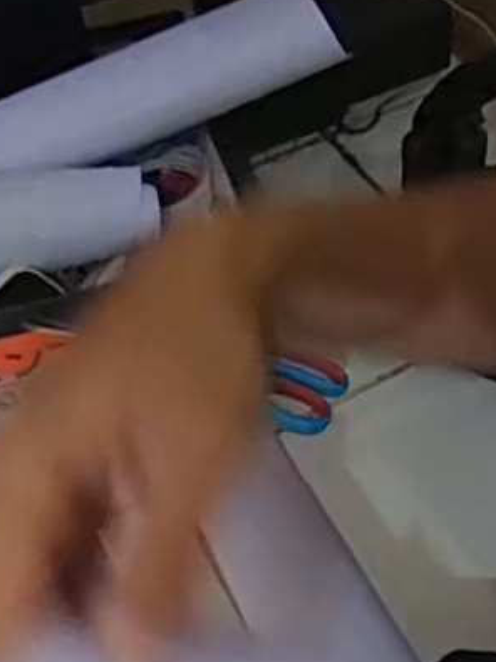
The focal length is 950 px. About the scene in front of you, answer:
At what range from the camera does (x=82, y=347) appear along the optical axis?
0.822 feet

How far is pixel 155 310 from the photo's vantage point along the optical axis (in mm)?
254

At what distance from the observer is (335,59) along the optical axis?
0.625m

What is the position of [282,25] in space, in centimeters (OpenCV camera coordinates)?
(2.4, -20.3, 63.0)

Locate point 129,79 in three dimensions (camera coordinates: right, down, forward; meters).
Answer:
(-0.077, -0.168, 0.645)

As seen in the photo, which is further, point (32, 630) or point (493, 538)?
point (493, 538)

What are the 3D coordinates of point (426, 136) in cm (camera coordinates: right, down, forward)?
(11.6, -12.6, 60.6)

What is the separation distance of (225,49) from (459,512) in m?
0.358

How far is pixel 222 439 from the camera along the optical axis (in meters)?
0.248

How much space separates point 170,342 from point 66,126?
1.411 ft

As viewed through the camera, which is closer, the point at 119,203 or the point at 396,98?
the point at 119,203

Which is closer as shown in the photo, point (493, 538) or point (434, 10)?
point (493, 538)

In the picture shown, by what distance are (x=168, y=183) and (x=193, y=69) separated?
0.486 ft

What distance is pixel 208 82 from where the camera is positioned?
64.1cm

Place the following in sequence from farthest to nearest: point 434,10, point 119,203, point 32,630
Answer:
point 434,10 > point 119,203 > point 32,630

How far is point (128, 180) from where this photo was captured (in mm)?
641

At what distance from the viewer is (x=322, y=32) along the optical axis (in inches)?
24.24

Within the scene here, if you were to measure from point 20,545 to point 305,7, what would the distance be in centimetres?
47.5

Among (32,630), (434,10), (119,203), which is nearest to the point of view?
(32,630)

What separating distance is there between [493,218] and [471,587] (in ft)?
1.136

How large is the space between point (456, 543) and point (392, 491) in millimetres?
57

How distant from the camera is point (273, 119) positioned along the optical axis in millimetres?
960

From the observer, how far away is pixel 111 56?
2.117 feet
